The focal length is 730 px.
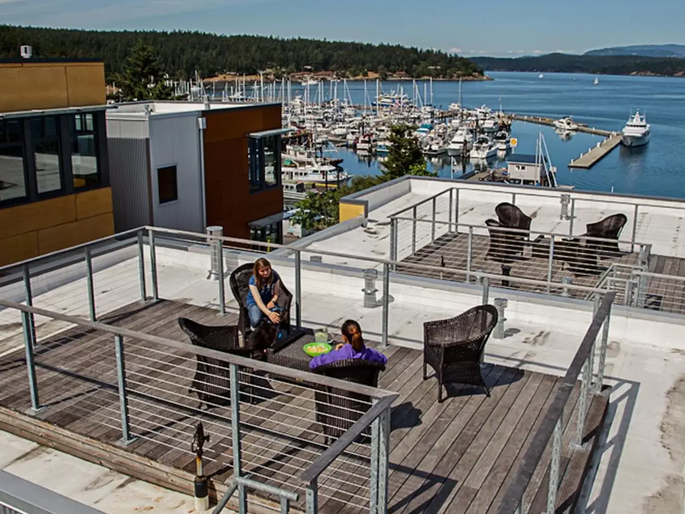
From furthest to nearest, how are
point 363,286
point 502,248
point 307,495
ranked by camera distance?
point 502,248 > point 363,286 > point 307,495

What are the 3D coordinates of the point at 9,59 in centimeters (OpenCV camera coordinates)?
(-711, -422, 1532)

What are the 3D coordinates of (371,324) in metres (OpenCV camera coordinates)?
(0.38, 0.90, 9.74)

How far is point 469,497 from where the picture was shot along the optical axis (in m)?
5.35

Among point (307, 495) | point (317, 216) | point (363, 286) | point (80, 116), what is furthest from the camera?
point (317, 216)

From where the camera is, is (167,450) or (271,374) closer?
(167,450)

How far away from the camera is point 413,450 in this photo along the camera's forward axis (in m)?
6.00

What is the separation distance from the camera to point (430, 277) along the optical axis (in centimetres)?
1211

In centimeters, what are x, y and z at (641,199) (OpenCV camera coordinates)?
(741, -144, 1809)

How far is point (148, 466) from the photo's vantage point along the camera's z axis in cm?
600

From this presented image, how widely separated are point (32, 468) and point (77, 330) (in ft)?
8.38

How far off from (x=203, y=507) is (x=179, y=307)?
14.1ft

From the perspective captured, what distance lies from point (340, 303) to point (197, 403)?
4.18 meters

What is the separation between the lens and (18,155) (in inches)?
625

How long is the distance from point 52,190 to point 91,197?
1196mm

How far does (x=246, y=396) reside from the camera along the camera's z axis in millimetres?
6698

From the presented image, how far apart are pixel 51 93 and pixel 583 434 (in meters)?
14.1

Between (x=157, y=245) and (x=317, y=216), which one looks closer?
(x=157, y=245)

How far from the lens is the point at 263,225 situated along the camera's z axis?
26.2 meters

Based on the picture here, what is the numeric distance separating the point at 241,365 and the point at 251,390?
1689 mm

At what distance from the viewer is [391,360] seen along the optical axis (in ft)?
26.0

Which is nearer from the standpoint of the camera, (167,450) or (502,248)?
(167,450)

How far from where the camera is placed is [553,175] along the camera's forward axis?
75444 millimetres
